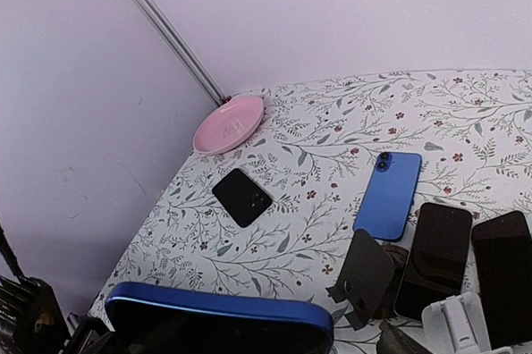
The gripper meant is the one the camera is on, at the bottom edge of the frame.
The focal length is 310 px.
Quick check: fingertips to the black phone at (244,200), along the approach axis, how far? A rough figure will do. Approximately 422 millimeters.
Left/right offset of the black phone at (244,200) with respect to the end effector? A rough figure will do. Left 4 millimeters.
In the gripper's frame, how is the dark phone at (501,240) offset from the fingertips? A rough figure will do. Right 283 millimeters, down 68 millimeters and forward 146 millimeters.
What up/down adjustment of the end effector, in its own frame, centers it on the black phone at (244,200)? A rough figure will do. Down 153 millimeters.
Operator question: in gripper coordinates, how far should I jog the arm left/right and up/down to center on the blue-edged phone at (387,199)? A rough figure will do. Right 191 millimeters and down 84 millimeters.
